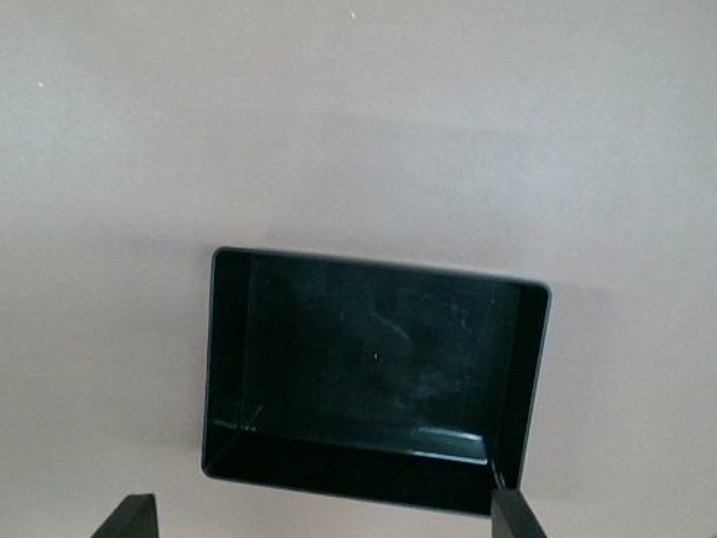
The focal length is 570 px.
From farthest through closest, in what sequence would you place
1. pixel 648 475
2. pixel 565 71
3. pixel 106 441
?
pixel 106 441 > pixel 648 475 > pixel 565 71

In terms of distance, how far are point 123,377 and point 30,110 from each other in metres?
0.33

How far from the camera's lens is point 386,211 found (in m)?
0.62

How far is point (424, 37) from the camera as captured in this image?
59.5 centimetres

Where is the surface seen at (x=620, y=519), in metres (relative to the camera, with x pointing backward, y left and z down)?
(-0.633, -0.302, 0.288)

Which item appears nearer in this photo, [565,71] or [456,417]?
[565,71]

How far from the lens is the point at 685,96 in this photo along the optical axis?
1.877 feet

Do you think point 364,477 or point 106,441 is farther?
point 106,441

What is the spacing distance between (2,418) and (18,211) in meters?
0.27

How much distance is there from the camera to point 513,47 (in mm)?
586

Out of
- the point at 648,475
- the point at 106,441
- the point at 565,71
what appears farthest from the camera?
the point at 106,441

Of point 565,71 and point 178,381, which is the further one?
point 178,381

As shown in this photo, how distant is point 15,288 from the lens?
685 millimetres

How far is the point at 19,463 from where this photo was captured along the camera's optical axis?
2.345ft

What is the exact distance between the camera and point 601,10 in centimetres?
57.2

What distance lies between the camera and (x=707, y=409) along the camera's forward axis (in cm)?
60.6

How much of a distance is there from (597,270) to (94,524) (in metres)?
0.69

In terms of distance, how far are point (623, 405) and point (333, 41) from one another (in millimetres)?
505

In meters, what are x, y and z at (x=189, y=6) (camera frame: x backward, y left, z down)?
(-0.620, 0.181, -0.282)

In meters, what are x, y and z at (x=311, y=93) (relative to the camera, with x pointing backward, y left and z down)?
(-0.616, 0.050, -0.188)

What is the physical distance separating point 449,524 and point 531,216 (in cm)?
37.1

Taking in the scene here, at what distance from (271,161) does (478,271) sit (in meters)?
0.26

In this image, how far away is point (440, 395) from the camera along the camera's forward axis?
0.64m
